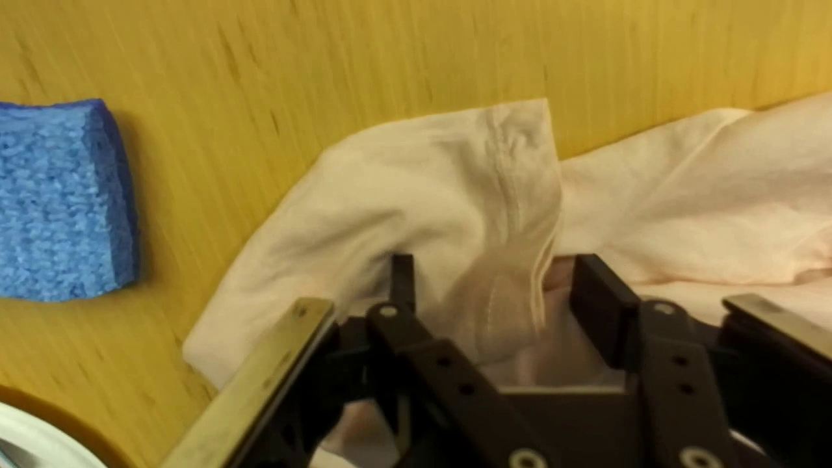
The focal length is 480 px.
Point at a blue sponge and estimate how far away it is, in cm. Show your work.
Pixel: (67, 207)
Endpoints: (69, 103), (69, 299)
Size in the image = 299 − 103 = 196 px
Real size ≈ 6.6 cm
Depth = focal length × real size / size in the image = 480 × 6.6 / 196 = 16.2 cm
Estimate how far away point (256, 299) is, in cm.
16.4
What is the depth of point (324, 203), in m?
0.156
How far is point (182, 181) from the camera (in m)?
0.169
